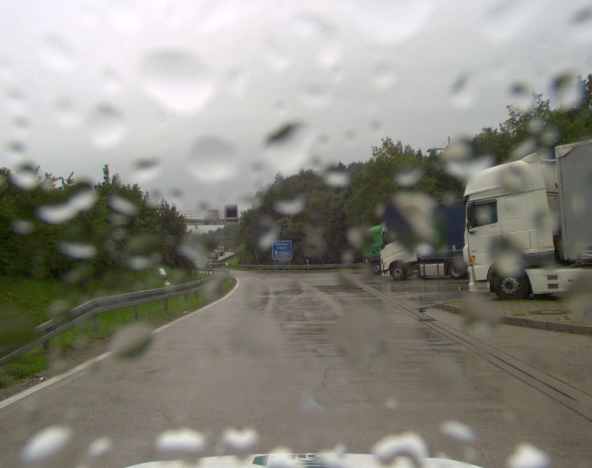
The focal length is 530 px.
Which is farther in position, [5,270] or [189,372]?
[5,270]

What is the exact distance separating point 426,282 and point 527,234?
13368 mm

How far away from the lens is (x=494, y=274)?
15247 mm

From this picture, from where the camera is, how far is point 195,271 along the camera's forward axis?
4406 centimetres

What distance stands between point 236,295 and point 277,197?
58.8m

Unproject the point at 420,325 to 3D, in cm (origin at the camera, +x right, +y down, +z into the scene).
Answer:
(269, 197, 1144)

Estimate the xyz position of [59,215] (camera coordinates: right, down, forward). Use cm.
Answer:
(-769, -57, 1706)

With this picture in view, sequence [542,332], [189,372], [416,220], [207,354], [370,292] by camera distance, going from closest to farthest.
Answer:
[189,372]
[207,354]
[542,332]
[370,292]
[416,220]

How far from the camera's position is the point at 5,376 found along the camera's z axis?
7.23m

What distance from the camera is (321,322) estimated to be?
12.1 m

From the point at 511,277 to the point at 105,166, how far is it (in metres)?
17.5

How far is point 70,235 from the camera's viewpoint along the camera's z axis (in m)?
17.1

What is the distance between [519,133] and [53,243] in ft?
97.9

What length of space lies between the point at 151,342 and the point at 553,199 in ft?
38.4

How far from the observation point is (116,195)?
75.4 feet

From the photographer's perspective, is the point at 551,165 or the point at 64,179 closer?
the point at 551,165

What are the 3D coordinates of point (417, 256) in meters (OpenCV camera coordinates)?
(6.65, 1.23, 29.13)

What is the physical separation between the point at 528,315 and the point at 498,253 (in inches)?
163

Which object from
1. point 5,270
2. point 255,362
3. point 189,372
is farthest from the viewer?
point 5,270

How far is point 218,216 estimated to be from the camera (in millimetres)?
63282

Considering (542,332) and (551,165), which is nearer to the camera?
(542,332)

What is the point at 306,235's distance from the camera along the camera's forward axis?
71618 millimetres

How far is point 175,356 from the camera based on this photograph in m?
8.11
